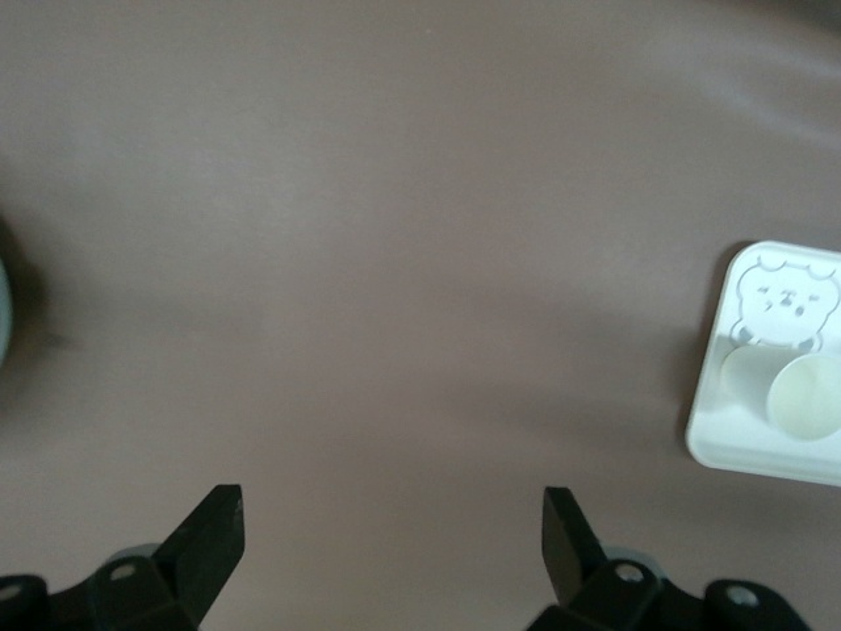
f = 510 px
the cup ahead of fingertips along the approach axis (centimeters) = 24.3
the cup offset from gripper (L/R) (centimeters; use signs: + is right) = 30.2
